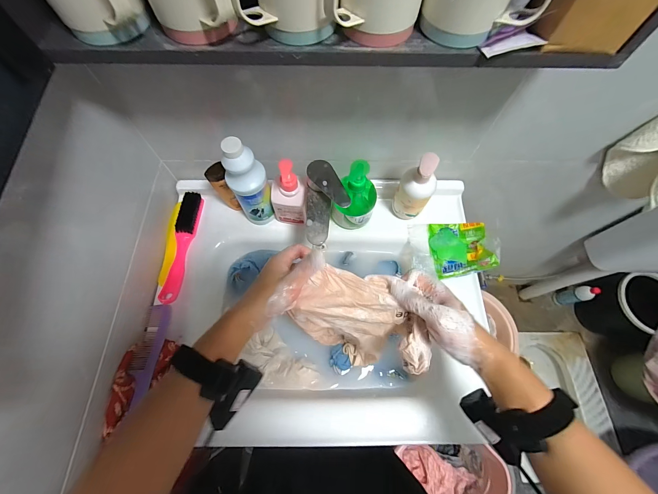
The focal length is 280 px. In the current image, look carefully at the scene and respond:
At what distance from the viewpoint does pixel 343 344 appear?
0.518 metres

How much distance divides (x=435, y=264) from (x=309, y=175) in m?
0.297

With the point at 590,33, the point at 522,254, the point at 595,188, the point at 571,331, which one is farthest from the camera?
the point at 571,331

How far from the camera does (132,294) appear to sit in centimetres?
45.1

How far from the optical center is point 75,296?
1.160 ft

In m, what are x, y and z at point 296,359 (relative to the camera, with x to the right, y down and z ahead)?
(-0.060, 0.208, 0.511)

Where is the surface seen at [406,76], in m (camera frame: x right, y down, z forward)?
(0.134, -0.295, 0.479)

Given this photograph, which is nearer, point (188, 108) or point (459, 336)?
point (459, 336)

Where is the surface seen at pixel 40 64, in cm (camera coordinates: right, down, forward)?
(-27.3, -17.2, 26.1)

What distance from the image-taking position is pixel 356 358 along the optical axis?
50.3 centimetres

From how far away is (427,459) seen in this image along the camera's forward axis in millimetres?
931

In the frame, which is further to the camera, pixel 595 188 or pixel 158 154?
pixel 595 188

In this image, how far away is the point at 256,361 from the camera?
1.672 ft

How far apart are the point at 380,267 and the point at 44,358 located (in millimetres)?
520

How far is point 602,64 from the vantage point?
0.288 m

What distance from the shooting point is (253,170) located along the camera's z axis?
44.9cm

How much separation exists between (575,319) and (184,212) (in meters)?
1.649

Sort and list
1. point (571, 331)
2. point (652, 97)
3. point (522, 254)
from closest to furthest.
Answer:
point (652, 97) < point (522, 254) < point (571, 331)

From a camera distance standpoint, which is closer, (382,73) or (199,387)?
(199,387)

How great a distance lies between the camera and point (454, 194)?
0.600m

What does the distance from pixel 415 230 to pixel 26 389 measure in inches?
23.71

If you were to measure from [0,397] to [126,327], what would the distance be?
168mm

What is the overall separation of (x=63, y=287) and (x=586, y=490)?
1.849ft
